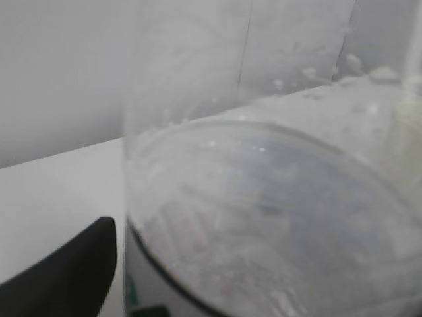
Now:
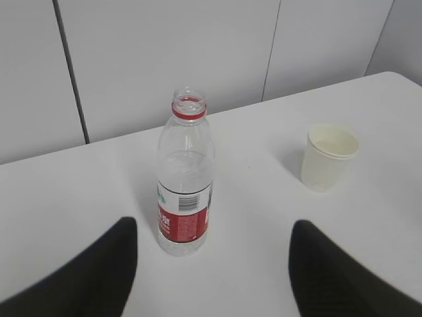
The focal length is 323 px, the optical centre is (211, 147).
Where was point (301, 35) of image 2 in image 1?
[280, 13]
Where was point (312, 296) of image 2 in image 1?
on the gripper
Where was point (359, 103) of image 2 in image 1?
[361, 105]
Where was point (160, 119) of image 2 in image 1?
[75, 136]
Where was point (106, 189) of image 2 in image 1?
out of view
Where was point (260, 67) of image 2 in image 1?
[233, 54]
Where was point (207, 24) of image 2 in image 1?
out of view
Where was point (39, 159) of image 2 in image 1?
out of view
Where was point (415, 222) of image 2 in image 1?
out of view
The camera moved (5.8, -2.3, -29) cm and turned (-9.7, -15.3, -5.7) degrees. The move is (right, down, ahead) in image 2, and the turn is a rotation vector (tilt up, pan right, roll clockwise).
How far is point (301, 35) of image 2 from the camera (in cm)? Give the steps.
Same point in image 1: (280, 13)
Lens distortion: small
Corrected for the turn = (280, 13) rotated by (9.7, 15.3, 5.7) degrees = (410, -63)
Parallax in x = 410 − 301 = 109 px
Pixels from centre = 410 − 211 = 199 px
Depth = (focal length × move right − pixels from centre × move ahead) / parallax = (323 × 5.8 − 199 × (-29)) / 109 = (1873.4 − (-5771)) / 109 = 7644.4 / 109 = 70.1 cm
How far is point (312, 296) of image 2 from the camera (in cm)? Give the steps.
Same point in image 1: it moves with the camera, so can't triangulate
Depth by eye ≈ 9.8 cm
